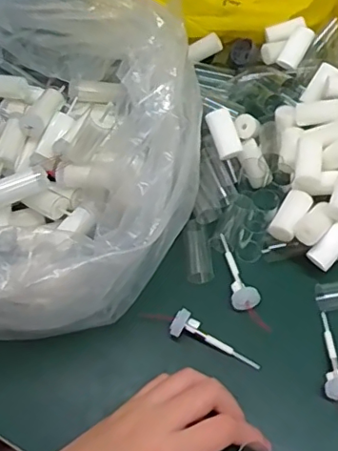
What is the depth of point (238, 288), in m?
0.408
